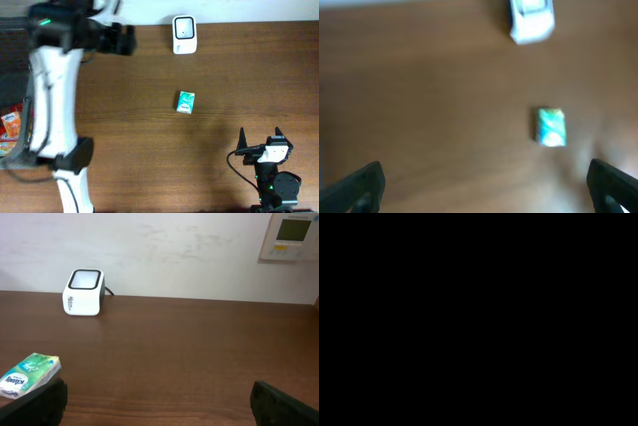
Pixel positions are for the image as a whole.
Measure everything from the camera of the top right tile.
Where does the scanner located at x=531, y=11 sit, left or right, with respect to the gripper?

right

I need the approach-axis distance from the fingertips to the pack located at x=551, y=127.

0.308 m

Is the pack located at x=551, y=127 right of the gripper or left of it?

right

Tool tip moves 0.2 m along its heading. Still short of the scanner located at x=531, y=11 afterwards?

yes

